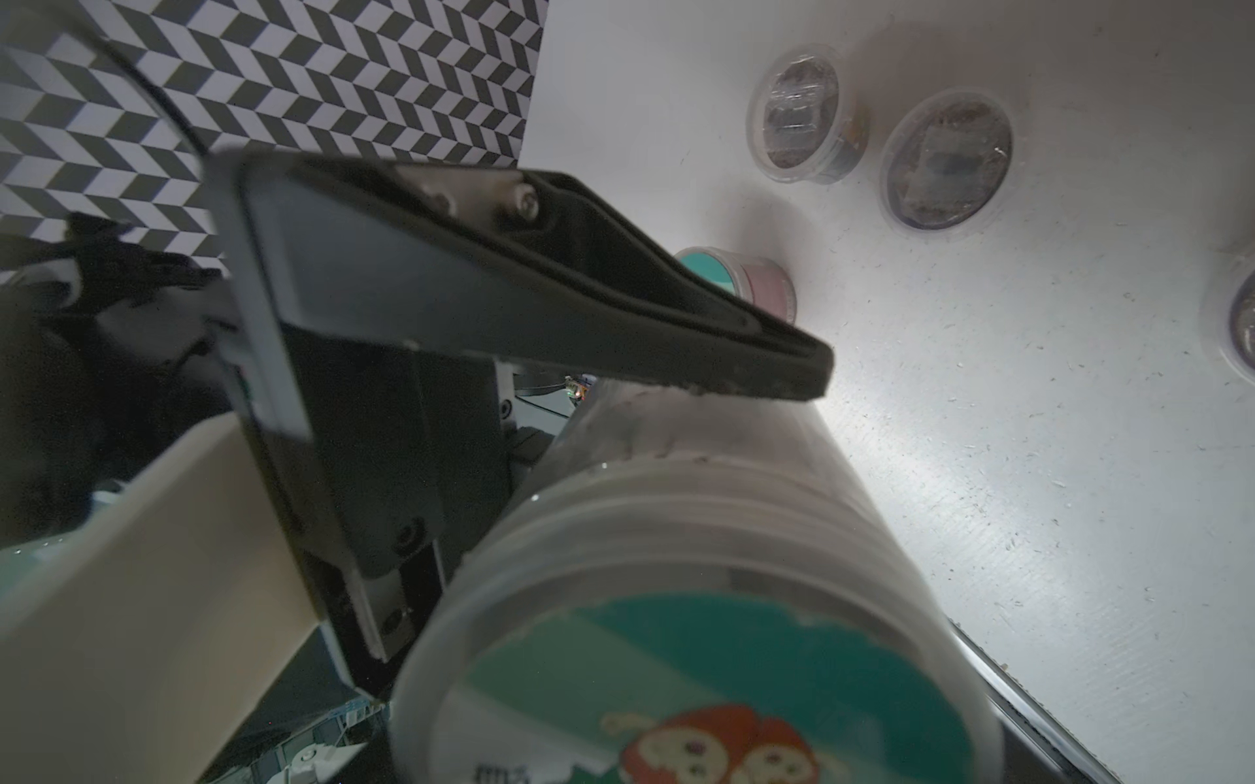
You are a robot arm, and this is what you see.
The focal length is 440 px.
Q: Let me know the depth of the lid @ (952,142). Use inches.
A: about 8.9 inches
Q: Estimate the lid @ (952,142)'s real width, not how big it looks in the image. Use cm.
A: about 6.0 centimetres
